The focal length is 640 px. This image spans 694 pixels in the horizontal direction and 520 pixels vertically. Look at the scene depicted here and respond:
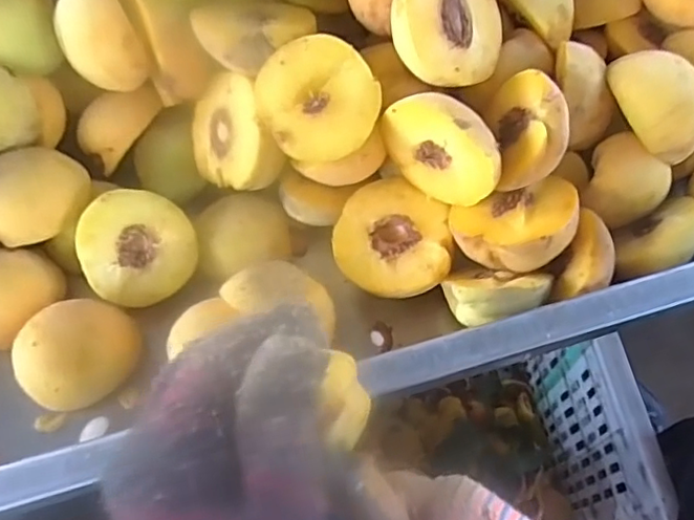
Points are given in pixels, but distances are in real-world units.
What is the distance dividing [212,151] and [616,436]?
397 mm

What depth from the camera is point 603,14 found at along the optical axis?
1.352 ft

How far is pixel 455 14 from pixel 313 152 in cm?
11.1

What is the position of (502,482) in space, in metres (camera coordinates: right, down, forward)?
(0.171, 0.245, 0.681)

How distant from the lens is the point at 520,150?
0.348m

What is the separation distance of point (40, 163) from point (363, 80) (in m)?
0.202

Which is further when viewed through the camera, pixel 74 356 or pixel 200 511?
pixel 74 356

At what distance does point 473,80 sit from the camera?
36.2cm

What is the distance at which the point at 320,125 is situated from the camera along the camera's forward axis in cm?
36.2

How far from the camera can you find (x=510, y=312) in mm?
344

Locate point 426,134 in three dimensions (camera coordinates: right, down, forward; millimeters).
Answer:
(44, -69, 351)

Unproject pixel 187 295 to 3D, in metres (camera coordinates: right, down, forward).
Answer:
(-0.101, 0.023, 0.421)

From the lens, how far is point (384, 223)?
1.282ft

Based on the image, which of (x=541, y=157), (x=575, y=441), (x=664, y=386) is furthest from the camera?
(x=664, y=386)

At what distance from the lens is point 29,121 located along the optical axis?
40.6 centimetres

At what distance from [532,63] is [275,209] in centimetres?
18.3

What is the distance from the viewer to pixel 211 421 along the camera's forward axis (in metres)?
0.206

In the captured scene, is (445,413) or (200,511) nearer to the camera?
(200,511)

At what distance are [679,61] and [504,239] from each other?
0.480 feet

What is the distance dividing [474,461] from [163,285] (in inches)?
17.26

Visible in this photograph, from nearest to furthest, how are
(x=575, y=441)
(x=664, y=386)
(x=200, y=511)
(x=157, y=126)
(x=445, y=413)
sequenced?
1. (x=200, y=511)
2. (x=157, y=126)
3. (x=575, y=441)
4. (x=445, y=413)
5. (x=664, y=386)

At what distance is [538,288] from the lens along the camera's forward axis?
1.123 feet
